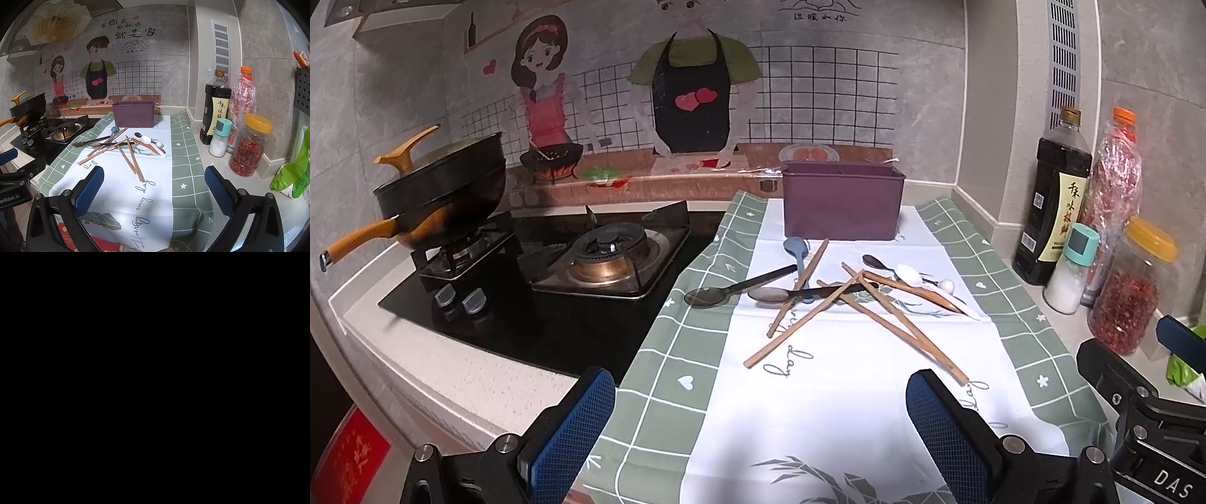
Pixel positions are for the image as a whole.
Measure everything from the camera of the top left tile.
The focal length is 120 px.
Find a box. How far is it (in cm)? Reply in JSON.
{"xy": [134, 114], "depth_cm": 50.7}
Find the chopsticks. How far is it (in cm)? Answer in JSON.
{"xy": [134, 158], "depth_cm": 33.1}
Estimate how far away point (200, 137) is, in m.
0.442
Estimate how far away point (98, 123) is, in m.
0.545
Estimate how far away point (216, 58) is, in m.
0.347
